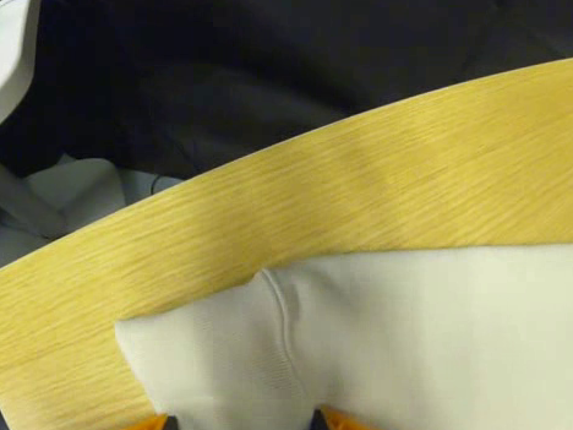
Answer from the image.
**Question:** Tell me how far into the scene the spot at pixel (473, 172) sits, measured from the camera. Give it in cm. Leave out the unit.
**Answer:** 18.5

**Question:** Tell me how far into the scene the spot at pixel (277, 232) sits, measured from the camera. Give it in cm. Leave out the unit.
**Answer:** 16.4

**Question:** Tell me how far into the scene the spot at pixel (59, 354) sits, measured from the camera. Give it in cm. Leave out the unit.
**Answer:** 13.5

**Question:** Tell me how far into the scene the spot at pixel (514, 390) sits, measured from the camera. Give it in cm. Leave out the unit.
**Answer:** 14.2

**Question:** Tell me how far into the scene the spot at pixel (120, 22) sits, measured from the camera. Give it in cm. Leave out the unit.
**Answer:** 60.7

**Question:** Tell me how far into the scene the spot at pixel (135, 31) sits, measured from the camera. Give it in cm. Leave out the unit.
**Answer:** 63.2

